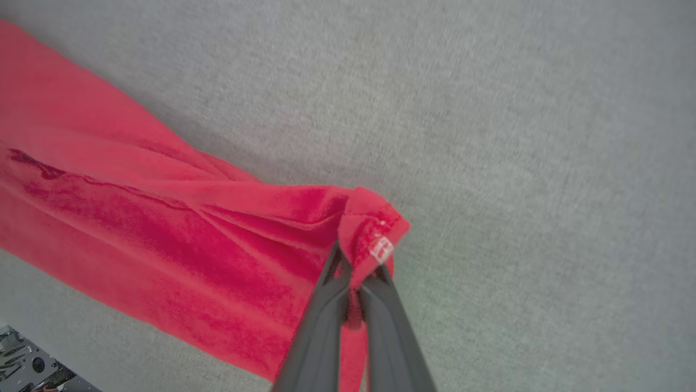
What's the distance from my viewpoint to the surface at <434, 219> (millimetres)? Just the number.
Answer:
161
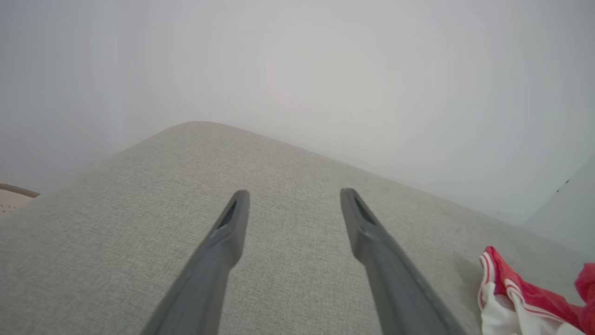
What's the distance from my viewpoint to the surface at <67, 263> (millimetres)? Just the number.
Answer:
183
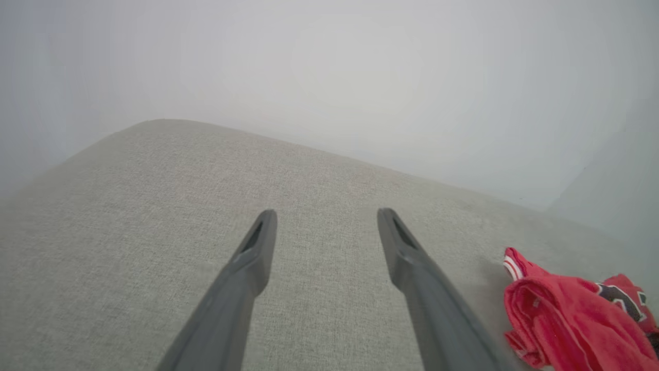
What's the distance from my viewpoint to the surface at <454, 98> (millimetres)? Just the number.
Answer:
571
